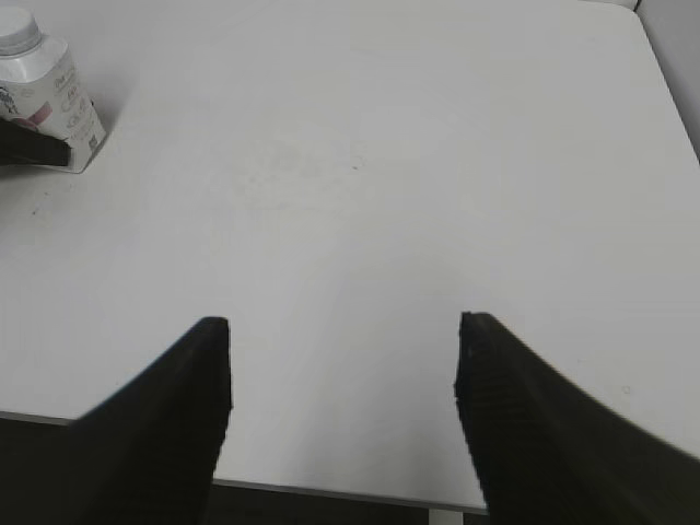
Operator: Along the viewing direction, how far away is pixel (322,159), in mm? Tell me briefly.
Robot: Somewhere near 487 millimetres.
Operator: What distance separates the bottle at (49,98) from pixel (272,106), in mm? Tell me briefly.
Robot: Around 198 millimetres.
Operator: how far apart pixel (322,159) and pixel (628,174)
I need it in mm. Tell me briefly.
Robot: Approximately 277 millimetres.
Operator: Find the distance between the bottle at (49,98) and the camera. I need it in mm. Tell me briefly.
Robot: Approximately 395 millimetres.
Operator: Need depth of pixel (628,174) from the camera. I need it in mm. Tell me briefly.
Robot: Estimated at 489 millimetres.
Operator: Looking at this photo, what's the depth of pixel (448,477), in mm? Tell me briefly.
Robot: 325 millimetres or so.
Operator: what depth is pixel (101,389) at
I need it in mm. Tell me briefly.
Robot: About 350 millimetres.
Operator: What depth does the camera see pixel (272,106) at, in mm? Answer in a sentence.
Robot: It's about 529 millimetres away.
